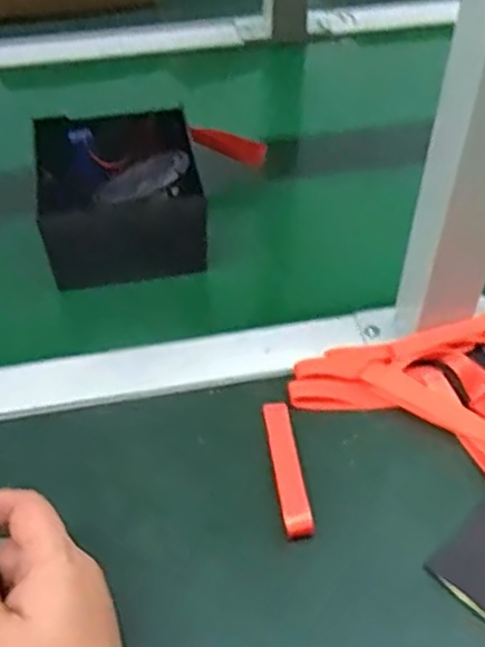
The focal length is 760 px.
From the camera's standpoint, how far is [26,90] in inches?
34.30

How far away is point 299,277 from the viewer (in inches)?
38.91

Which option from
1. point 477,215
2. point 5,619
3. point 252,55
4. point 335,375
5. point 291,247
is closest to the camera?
point 5,619

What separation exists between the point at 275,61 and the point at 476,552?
58.2 cm

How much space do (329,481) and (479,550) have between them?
93 mm

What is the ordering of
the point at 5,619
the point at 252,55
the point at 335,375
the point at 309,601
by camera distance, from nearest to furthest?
the point at 5,619 < the point at 309,601 < the point at 335,375 < the point at 252,55

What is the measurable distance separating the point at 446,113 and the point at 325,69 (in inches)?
18.77

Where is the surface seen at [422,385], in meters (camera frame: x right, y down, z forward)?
(0.116, 0.040, 0.491)

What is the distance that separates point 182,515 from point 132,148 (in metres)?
0.288

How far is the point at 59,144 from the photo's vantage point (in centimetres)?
55.3

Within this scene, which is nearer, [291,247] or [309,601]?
[309,601]

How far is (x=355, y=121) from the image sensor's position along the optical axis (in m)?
0.922

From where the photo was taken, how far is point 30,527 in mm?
361

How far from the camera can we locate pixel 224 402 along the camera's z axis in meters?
0.492

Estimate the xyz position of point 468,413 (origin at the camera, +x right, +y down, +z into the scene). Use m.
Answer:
(0.141, 0.056, 0.474)

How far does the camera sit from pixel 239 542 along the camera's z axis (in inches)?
16.75

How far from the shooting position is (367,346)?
0.521 m

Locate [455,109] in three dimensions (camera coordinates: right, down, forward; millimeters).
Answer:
(112, -112, 408)

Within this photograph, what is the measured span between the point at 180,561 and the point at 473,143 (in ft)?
0.908

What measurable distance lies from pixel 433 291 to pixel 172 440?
190 mm

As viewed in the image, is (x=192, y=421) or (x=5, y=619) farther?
(x=192, y=421)

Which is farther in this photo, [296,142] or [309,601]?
[296,142]

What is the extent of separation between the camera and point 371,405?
0.486 metres
